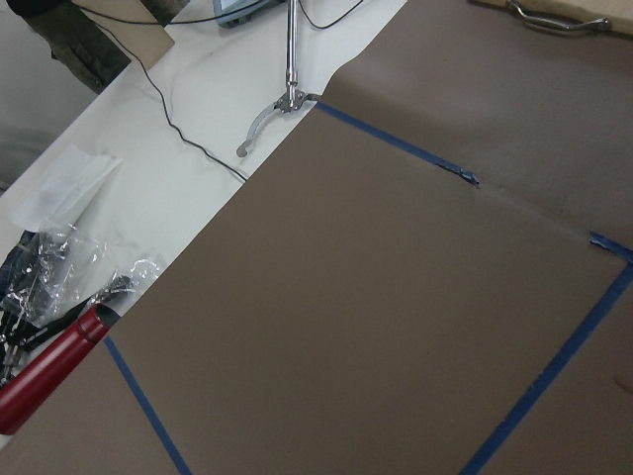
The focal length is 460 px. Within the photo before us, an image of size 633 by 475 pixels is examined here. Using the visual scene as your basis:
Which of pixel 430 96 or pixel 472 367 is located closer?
pixel 472 367

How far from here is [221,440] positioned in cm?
44.5

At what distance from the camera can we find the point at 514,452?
0.342 meters

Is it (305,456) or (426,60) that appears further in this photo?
(426,60)

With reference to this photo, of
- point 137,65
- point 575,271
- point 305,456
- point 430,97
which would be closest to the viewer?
point 575,271

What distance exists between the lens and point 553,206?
41.1 centimetres

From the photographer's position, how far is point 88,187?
88.4cm

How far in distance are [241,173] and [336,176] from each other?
279 millimetres

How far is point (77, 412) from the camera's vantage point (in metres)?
0.534

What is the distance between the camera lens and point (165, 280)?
1.870 feet

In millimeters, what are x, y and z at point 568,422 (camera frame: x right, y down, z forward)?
(184, 133, 336)

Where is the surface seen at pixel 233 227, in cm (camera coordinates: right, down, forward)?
(-10.2, -1.6, 56.2)

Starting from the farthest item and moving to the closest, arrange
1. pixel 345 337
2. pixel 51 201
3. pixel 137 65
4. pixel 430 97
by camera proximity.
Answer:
pixel 137 65 → pixel 51 201 → pixel 430 97 → pixel 345 337

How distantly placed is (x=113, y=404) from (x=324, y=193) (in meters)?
0.337

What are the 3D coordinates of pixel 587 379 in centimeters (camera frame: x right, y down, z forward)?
(20.2, 10.4, 34.3)

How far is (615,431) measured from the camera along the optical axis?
0.322 m

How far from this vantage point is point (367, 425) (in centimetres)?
39.5

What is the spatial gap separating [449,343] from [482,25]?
14.96 inches

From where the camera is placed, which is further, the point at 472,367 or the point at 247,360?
the point at 247,360

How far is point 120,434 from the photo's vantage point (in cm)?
49.5

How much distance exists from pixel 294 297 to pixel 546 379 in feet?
0.796

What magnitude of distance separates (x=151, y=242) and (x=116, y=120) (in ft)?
1.274

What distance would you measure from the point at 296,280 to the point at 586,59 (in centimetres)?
37.1
